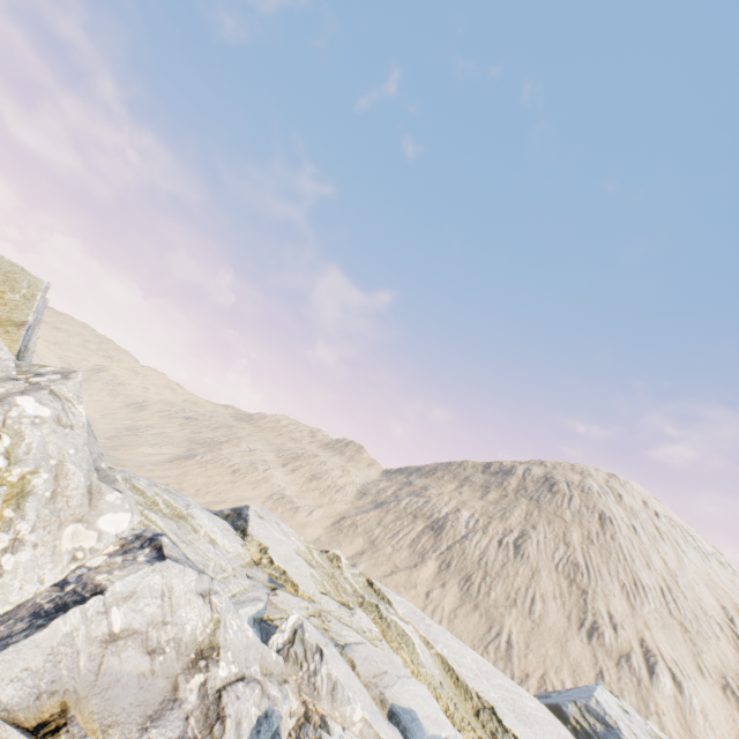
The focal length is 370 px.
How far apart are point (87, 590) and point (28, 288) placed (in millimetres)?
14675

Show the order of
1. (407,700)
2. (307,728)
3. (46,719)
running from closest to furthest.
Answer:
(46,719) < (307,728) < (407,700)

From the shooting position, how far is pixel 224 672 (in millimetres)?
8477

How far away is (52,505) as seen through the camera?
7852 millimetres

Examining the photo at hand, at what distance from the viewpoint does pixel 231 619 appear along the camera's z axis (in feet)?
31.3

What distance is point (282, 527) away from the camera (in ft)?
68.7

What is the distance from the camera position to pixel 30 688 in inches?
246

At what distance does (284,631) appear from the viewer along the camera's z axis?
11203mm

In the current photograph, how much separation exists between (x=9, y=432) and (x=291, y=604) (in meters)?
12.2

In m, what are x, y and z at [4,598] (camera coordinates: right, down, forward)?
(-6.31, 3.96, 6.38)

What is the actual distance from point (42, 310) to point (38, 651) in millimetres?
17102

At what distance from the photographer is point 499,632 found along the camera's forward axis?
44.5m

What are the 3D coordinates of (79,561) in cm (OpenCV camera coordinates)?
(-603, 399, 767)

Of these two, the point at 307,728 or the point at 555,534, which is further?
the point at 555,534

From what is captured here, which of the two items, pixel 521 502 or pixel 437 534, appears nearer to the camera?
pixel 437 534

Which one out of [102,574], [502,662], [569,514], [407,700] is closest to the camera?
[102,574]

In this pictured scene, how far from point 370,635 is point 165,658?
36.7ft

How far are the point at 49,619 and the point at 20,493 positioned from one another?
2.51 m

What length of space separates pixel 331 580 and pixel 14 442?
1617cm

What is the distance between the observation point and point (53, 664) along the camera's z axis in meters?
6.62

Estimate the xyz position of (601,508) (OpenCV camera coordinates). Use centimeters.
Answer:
(4558, 2739, 7275)

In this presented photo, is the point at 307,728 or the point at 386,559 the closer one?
the point at 307,728

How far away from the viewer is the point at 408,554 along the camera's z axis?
5962cm
